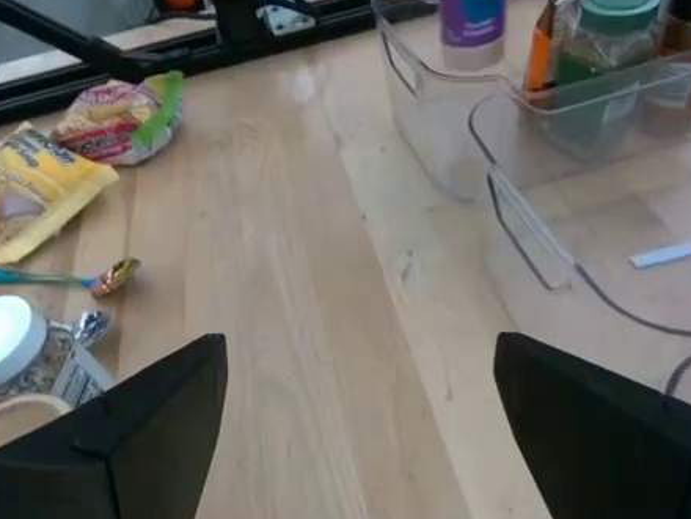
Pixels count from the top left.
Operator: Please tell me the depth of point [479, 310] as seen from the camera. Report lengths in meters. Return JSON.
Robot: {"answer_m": 0.323}
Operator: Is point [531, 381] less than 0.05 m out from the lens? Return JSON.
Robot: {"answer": false}
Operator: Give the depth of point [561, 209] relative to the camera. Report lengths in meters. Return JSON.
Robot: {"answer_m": 0.370}
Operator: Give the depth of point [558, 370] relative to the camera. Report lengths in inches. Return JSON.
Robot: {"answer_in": 3.4}
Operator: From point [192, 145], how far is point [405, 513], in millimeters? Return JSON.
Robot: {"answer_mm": 381}
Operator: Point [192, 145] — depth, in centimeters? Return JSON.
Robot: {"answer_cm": 48.8}
